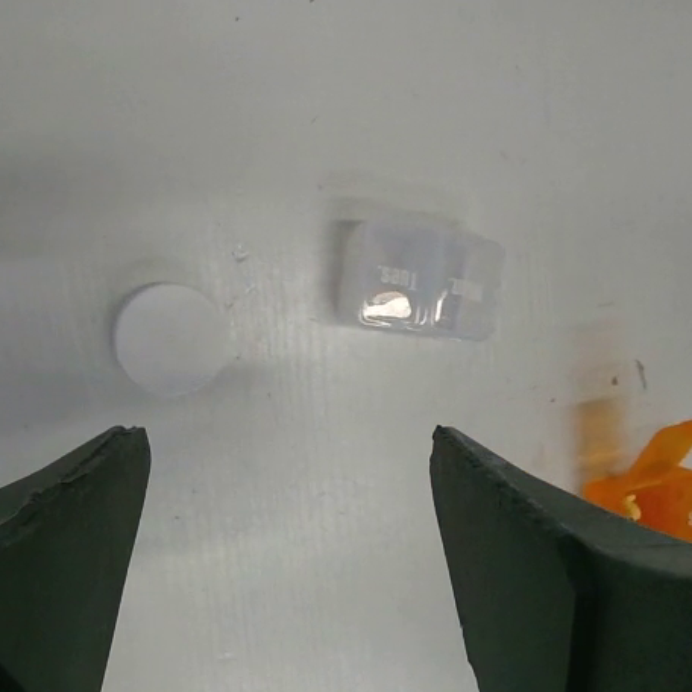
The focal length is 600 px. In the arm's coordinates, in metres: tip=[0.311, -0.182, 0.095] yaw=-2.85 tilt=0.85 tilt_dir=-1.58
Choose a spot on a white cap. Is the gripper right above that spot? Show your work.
White cap: at (167, 339)
Where the gripper would land: (222, 399)
Offset right in the picture ≈ -0.020 m
Offset up in the picture ≈ 0.023 m
Picture right, in the arm's axes = (cos(yaw), sin(yaw)) = (cos(-2.85), sin(-2.85)) = (-0.958, -0.287)
Picture up, in the arm's axes = (-sin(yaw), cos(yaw)) = (0.287, -0.958)
Move = offset right × picture right + offset up × picture up = -0.020 × (-0.958, -0.287) + 0.023 × (0.287, -0.958) = (0.026, -0.016) m
Goal = tip + move = (0.311, -0.182) + (0.026, -0.016) = (0.337, -0.198) m
Length of the move = √(0.026² + (-0.016)²) = 0.031 m
Lined up (within 0.02 m)? 0.031 ≥ 0.02, so no
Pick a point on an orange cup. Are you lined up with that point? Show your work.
Orange cup: at (657, 486)
Where the gripper would land: (222, 399)
Offset right in the picture ≈ 0.194 m
Offset up in the picture ≈ -0.044 m
Picture right, in the arm's axes = (cos(yaw), sin(yaw)) = (cos(-2.85), sin(-2.85)) = (-0.958, -0.287)
Picture up, in the arm's axes = (-sin(yaw), cos(yaw)) = (0.287, -0.958)
Move = offset right × picture right + offset up × picture up = 0.194 × (-0.958, -0.287) + (-0.044) × (0.287, -0.958) = (-0.198, -0.014) m
Goal = tip + move = (0.311, -0.182) + (-0.198, -0.014) = (0.113, -0.196) m
Length of the move = √((-0.198)² + (-0.014)²) = 0.198 m
Lined up (within 0.02 m)? 0.198 ≥ 0.02, so no
